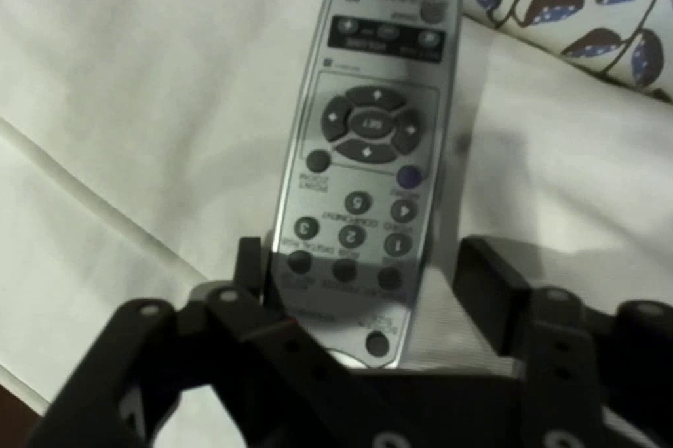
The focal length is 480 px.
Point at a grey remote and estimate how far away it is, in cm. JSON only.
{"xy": [369, 139], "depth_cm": 14.6}
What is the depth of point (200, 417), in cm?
19.8
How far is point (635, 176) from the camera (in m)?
0.17
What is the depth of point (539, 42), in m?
0.17
